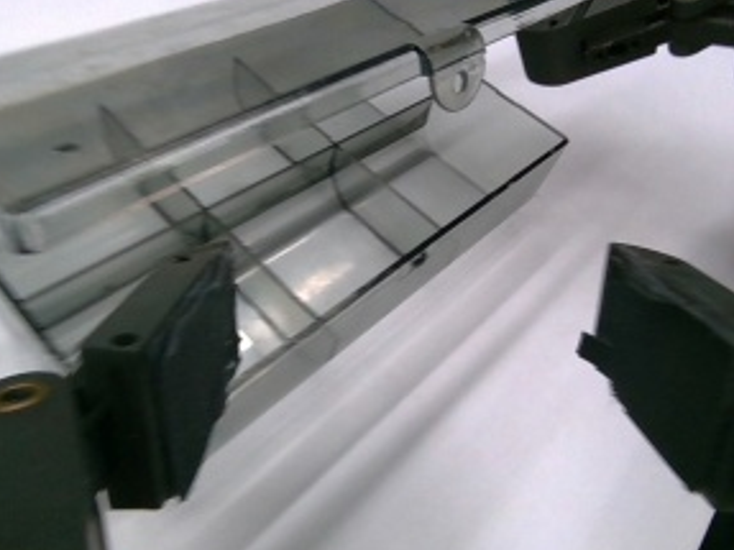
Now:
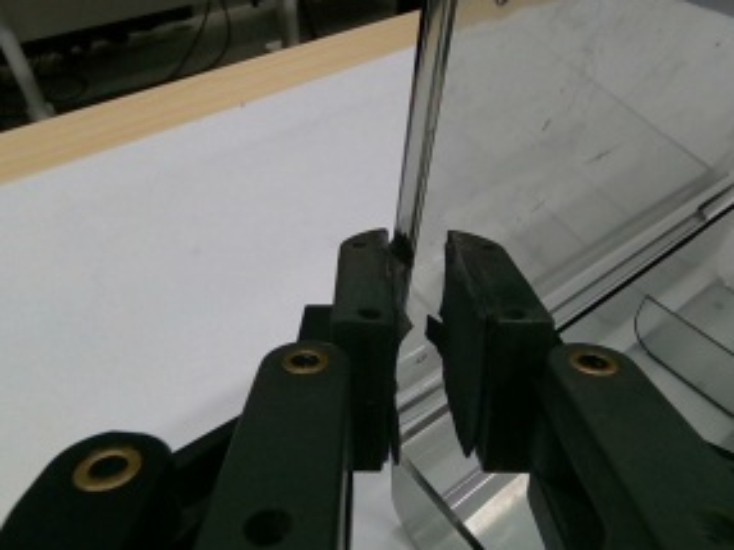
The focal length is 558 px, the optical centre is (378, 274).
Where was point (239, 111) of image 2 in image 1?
out of view
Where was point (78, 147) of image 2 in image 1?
out of view
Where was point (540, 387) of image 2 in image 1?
on the gripper
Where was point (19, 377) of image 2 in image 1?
out of view
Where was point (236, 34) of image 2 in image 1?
out of view
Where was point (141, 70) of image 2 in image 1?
out of view
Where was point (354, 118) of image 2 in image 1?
out of view
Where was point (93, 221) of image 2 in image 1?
out of view
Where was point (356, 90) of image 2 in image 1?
out of view
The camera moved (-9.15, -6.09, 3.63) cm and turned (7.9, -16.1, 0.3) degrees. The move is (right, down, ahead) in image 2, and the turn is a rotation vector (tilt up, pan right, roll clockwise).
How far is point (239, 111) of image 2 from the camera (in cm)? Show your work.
Same point in image 1: out of view, so can't triangulate
Depth by eye ≈ 34.6 cm
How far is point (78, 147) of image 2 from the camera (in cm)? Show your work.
Same point in image 1: out of view, so can't triangulate
Depth by eye ≈ 35.3 cm
